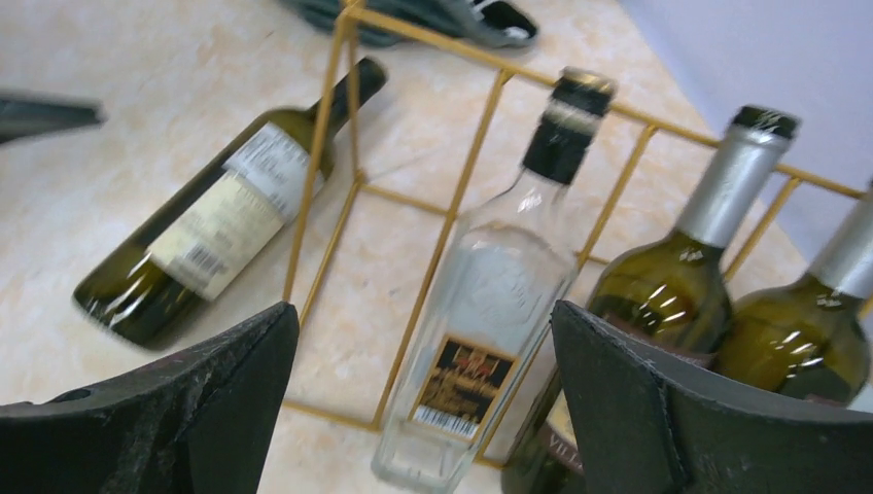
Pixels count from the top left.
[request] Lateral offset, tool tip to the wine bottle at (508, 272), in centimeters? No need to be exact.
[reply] That's 4 cm right.
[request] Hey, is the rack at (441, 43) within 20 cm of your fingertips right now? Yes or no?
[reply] Yes
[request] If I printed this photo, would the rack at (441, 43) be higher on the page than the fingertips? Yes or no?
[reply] Yes.
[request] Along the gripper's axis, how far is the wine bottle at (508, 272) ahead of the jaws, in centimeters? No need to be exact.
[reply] About 6 cm.
